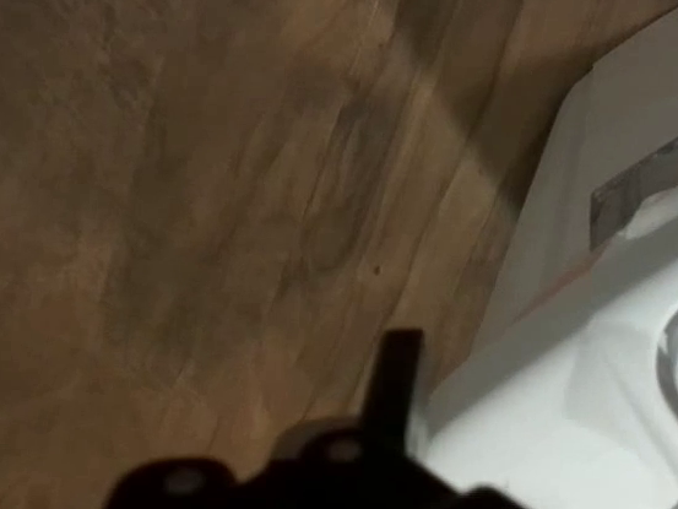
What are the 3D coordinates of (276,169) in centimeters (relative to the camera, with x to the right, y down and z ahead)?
(-5.1, -7.3, 80.5)

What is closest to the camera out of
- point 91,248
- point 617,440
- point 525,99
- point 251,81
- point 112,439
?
point 617,440

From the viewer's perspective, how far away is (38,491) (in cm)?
98.9

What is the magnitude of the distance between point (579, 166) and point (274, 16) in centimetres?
43.2

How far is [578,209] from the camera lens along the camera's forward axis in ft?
1.058

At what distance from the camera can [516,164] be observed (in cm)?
75.3

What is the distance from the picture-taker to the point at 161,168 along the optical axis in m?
0.832

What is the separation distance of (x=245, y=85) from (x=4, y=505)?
0.528 metres

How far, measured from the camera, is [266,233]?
2.718 feet

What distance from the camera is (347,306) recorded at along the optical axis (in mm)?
834

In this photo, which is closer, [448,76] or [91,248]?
[448,76]

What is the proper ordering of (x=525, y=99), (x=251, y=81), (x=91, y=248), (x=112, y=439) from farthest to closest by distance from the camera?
(x=112, y=439) > (x=91, y=248) > (x=251, y=81) > (x=525, y=99)

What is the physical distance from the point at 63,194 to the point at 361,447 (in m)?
0.790

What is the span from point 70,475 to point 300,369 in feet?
0.916

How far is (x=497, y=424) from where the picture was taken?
0.197 metres

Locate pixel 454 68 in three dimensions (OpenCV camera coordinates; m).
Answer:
(0.095, -0.153, 0.739)

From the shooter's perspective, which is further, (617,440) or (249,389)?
(249,389)

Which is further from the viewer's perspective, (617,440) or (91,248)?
(91,248)

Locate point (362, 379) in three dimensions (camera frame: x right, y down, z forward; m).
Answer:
(0.023, 0.118, 0.857)

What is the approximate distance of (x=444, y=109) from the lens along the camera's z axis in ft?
2.468

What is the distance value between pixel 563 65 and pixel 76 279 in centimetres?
48.6

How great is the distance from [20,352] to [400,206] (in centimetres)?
40.4

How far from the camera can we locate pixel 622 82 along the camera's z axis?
0.527 meters
